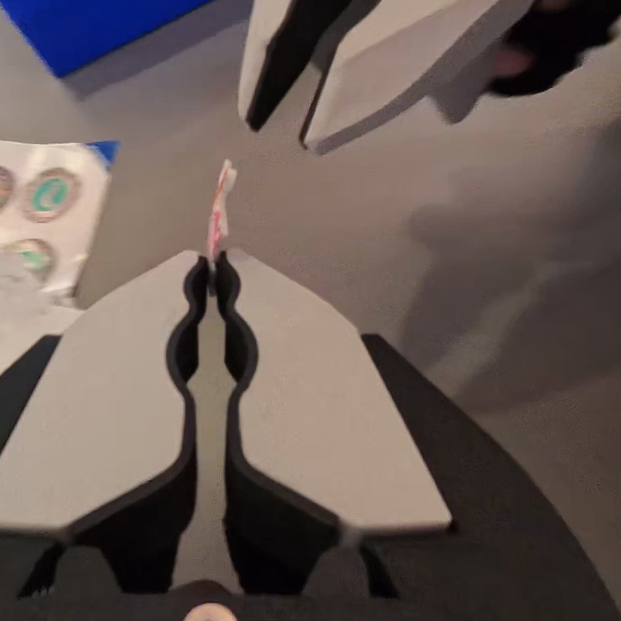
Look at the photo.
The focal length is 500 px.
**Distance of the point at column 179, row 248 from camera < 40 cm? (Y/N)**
Y

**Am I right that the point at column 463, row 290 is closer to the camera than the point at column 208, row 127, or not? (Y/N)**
Y

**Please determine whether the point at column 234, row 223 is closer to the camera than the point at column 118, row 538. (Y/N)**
N

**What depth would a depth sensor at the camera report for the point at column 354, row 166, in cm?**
29.7 cm

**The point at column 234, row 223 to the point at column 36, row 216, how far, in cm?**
13.5 cm

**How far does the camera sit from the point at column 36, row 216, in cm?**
29.6 cm

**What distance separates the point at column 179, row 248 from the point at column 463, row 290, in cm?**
15.3 cm

